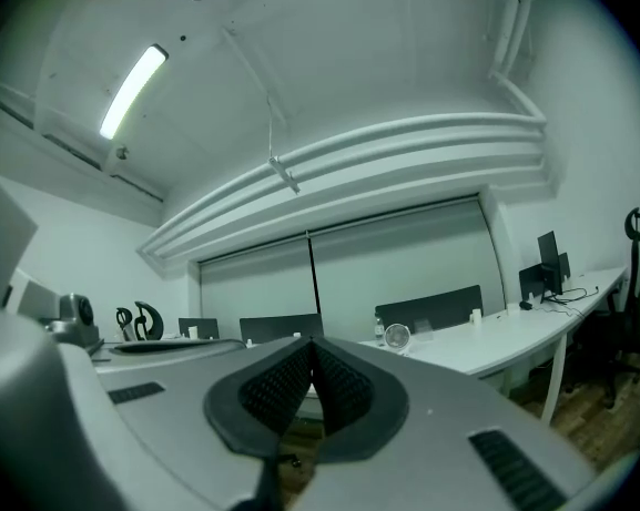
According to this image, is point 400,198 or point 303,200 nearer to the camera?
point 400,198

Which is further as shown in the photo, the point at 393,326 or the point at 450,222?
the point at 450,222

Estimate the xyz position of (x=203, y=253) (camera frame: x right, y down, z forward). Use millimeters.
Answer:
(-1490, -31, 1889)

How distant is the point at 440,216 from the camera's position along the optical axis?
132.1 centimetres

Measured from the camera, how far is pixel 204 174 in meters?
2.020

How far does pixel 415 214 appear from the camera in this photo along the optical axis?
55.12 inches

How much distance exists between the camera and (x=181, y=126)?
1493mm

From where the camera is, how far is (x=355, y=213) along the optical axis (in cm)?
143.8

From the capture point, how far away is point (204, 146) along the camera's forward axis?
1.868 metres

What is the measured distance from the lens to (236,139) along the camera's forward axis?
188.6 cm

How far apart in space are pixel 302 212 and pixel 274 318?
0.980 metres

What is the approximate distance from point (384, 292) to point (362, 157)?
1071 mm

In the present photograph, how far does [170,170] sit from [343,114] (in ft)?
9.109

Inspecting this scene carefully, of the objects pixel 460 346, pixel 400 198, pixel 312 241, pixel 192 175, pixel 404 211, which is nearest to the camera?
pixel 460 346

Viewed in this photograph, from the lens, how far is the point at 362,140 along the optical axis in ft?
2.968

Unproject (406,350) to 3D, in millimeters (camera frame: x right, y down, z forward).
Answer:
(486, 532, 804)

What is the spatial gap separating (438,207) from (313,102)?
1.831 meters

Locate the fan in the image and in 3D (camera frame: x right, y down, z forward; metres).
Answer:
(397, 337), at (0.423, 0.444, 0.810)
